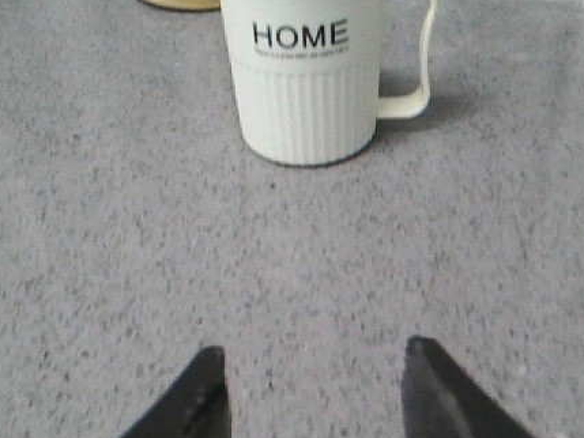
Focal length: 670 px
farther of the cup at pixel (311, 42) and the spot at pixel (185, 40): spot at pixel (185, 40)
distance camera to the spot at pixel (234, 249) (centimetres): 31
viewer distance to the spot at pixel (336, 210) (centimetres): 32
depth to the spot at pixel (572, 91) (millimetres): 398
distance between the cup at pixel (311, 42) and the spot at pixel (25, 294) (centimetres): 17
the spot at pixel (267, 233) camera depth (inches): 12
